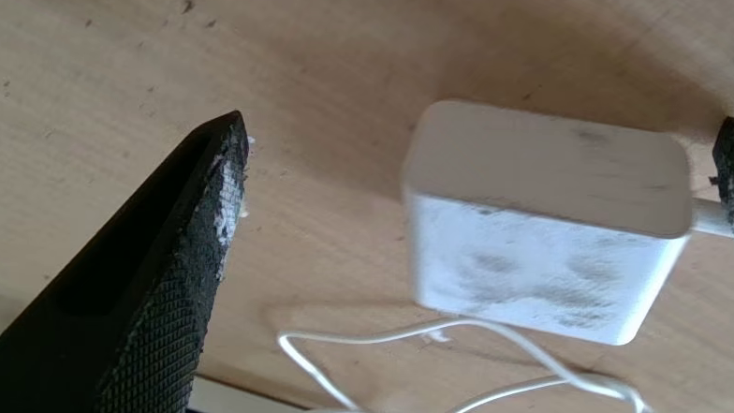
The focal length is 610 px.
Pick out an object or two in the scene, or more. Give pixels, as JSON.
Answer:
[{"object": "adapter", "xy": [548, 219]}]

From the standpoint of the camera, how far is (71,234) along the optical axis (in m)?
0.23

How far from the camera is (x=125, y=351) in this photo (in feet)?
0.24

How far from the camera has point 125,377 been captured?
73mm

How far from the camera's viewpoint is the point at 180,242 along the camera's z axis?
3.49 inches

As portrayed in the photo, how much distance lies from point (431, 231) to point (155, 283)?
52 mm

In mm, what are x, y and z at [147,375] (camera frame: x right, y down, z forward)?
(-27, 21, 79)

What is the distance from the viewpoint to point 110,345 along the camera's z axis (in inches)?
2.84

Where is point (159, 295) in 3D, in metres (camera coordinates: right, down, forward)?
(-0.026, 0.011, 0.081)

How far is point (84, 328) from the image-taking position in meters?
0.07

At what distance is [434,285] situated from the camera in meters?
0.13

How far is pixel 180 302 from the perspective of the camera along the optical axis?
90 millimetres
